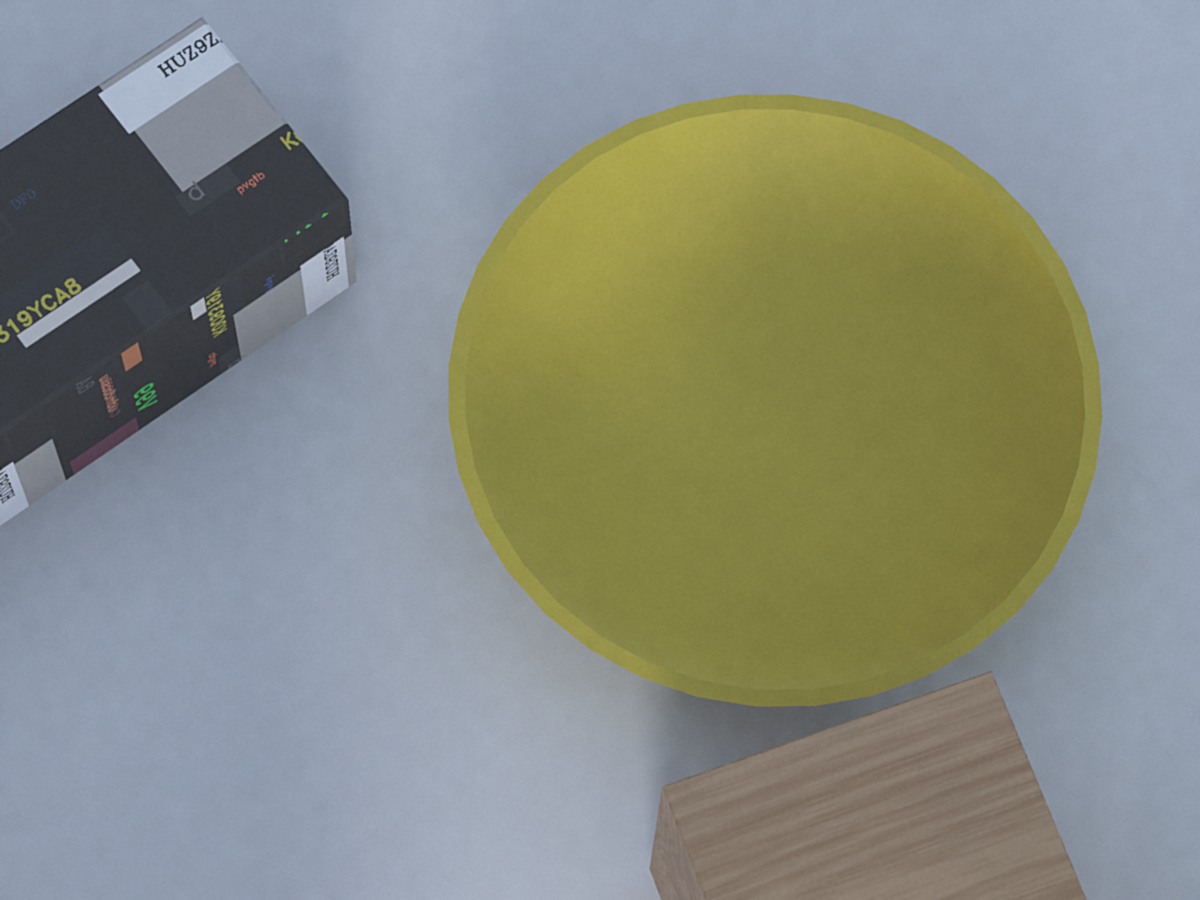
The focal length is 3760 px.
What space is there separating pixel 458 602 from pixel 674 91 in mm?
108

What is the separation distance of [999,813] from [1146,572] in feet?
0.293

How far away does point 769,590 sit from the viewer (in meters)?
0.665

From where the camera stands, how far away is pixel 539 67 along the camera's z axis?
70.3 cm

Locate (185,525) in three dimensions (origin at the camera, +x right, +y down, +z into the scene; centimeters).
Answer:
(-7.4, 1.3, 67.1)

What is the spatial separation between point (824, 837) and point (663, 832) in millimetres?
32

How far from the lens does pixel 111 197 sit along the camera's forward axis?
650 mm

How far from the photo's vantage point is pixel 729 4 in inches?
27.89

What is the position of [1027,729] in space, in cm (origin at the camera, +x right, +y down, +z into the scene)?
(7.5, 4.9, 66.2)

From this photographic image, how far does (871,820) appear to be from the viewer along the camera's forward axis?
1.959 feet

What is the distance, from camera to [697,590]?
0.664 metres

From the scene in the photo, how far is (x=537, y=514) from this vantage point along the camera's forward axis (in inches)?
25.94

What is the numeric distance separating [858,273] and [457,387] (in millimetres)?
81

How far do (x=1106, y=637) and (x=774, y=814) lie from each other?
9.7 cm

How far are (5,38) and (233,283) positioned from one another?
0.087 meters

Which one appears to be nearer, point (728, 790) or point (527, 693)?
point (728, 790)

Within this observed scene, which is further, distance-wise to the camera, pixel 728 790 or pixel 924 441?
pixel 924 441

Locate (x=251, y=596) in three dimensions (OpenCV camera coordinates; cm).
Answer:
(-6.2, 2.6, 66.7)

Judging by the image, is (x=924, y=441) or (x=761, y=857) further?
(x=924, y=441)

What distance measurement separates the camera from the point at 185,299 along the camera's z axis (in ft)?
2.112

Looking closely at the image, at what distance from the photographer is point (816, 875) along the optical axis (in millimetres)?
594
